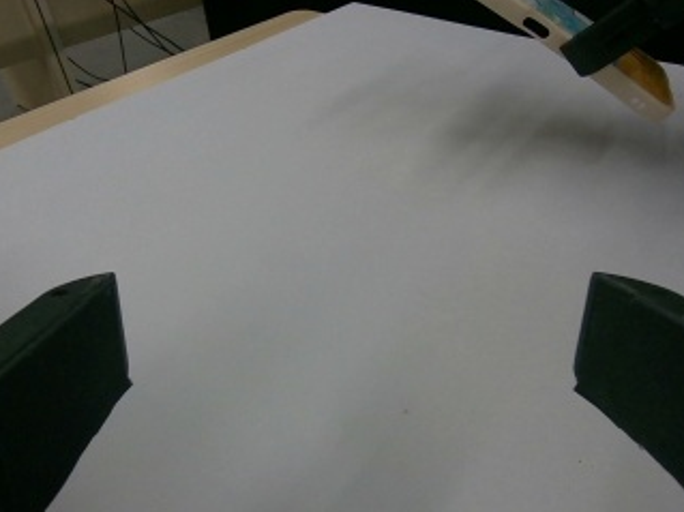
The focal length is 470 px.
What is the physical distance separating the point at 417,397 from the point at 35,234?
0.244m

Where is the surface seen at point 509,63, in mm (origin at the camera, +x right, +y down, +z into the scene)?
(163, -190, 466)

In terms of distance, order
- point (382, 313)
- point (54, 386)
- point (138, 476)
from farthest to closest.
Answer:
point (382, 313)
point (138, 476)
point (54, 386)

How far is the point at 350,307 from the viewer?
238 mm

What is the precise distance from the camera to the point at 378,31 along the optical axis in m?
0.538

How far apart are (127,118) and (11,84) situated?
1865mm

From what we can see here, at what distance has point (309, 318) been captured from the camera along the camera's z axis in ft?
0.761

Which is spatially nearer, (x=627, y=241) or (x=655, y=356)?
(x=655, y=356)

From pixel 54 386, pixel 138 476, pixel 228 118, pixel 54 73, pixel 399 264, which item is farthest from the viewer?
pixel 54 73

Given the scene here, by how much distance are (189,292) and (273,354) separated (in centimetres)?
6.2

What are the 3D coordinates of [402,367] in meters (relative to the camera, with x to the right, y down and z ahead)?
(0.027, 0.051, 0.213)

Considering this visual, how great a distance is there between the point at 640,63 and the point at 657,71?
0.020 meters

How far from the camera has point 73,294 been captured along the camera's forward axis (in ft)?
0.251

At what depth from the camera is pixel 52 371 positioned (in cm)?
6.6

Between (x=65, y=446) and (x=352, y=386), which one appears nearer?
(x=65, y=446)

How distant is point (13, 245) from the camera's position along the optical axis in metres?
0.265

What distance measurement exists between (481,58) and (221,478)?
0.454m

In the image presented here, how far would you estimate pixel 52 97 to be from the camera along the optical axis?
1.566m

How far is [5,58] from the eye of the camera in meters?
1.344

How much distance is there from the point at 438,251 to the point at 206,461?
0.164m

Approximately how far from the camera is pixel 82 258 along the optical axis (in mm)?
259

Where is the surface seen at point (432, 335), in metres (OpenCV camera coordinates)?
(0.043, 0.038, 0.227)

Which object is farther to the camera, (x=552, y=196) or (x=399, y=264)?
(x=552, y=196)
